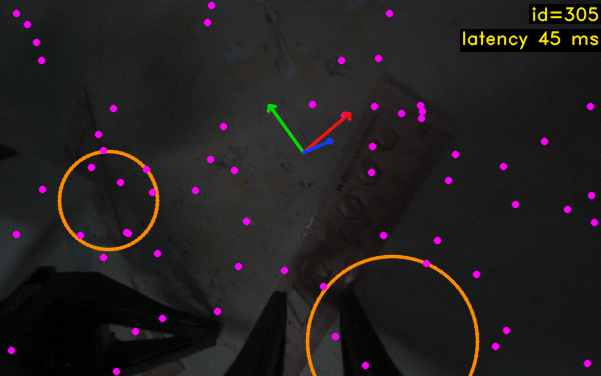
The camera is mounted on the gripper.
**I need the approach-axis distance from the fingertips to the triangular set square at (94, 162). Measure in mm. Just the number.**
88

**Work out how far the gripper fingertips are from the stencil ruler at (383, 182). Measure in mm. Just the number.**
60

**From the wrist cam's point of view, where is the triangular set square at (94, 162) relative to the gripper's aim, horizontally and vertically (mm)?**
168 to the left and 29 up

